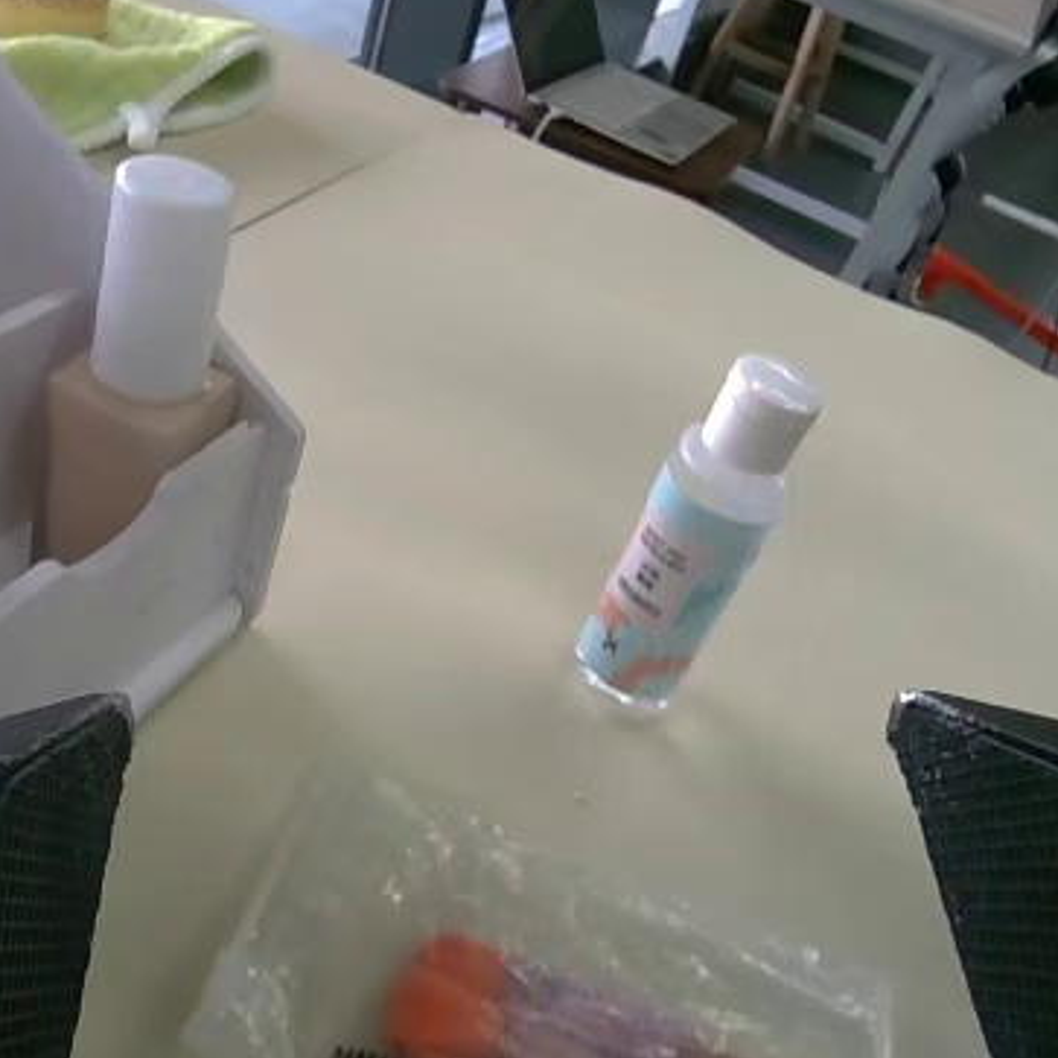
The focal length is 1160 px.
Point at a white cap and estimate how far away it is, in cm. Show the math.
Location: (141, 351)
Edges: (147, 396), (178, 159)
Size in pixels = √((178 - 147)² + (396 - 159)²) = 239 px
Actual size ≈ 4.8 cm
Depth = focal length × actual size / size in pixels = 1160 × 4.8 / 239 = 23.3 cm
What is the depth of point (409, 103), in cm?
64.7
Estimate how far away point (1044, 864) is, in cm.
7.9
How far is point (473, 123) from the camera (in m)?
0.65
